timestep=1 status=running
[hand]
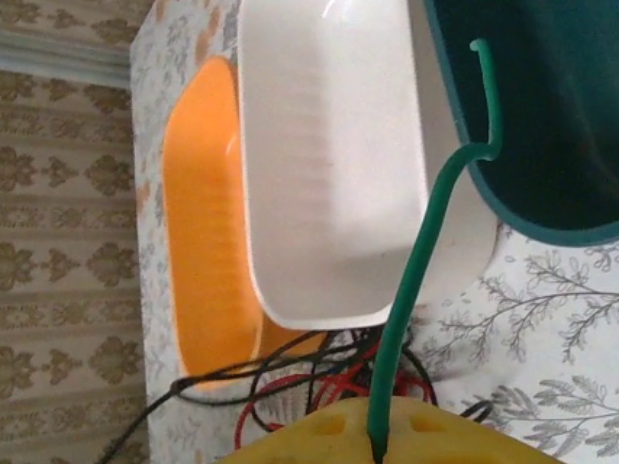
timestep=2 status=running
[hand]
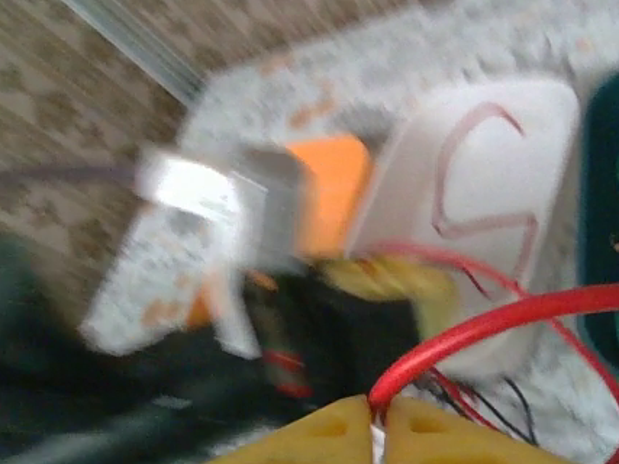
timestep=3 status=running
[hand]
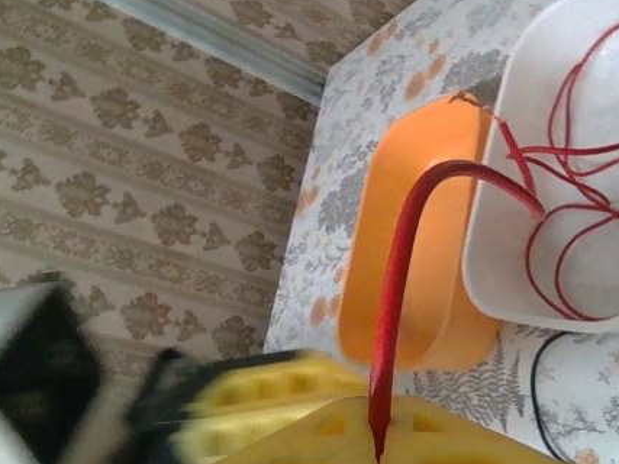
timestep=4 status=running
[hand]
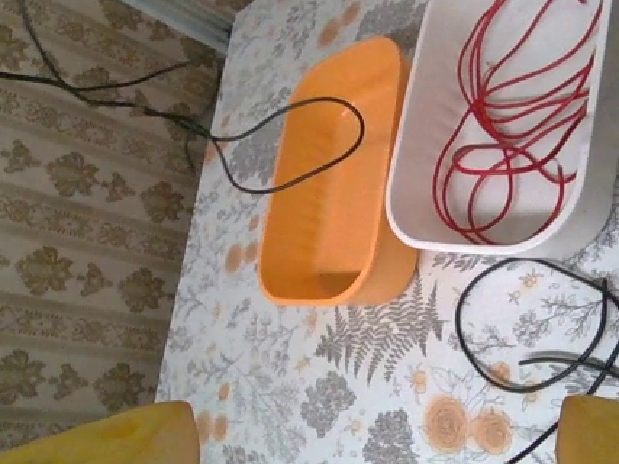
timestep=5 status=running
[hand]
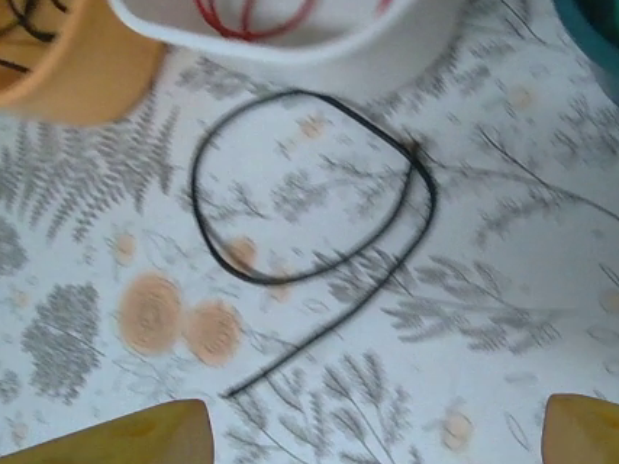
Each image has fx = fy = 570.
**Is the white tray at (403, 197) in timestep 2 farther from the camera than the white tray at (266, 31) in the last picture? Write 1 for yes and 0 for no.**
1

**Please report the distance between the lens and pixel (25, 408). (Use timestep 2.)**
7.4 inches

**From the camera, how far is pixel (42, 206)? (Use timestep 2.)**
33.8 inches

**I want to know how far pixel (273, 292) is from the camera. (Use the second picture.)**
9.1 inches

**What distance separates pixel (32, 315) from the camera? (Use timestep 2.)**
7.1 inches

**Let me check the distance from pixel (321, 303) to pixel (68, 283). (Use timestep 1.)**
24.2 inches

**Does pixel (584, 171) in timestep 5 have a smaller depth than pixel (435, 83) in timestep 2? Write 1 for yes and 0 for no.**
1

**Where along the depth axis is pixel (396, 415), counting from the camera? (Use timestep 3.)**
3.2 inches

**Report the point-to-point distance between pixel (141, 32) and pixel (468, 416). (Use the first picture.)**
29.5 inches

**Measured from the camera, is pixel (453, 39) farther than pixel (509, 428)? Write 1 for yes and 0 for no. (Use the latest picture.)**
1

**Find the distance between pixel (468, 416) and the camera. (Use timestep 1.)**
11.7 inches

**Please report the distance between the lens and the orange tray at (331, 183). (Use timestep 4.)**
23.4 inches

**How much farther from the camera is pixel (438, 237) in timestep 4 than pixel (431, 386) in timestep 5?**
8.2 inches

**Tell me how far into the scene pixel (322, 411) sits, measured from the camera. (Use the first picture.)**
3.3 inches

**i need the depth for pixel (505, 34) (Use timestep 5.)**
9.1 inches

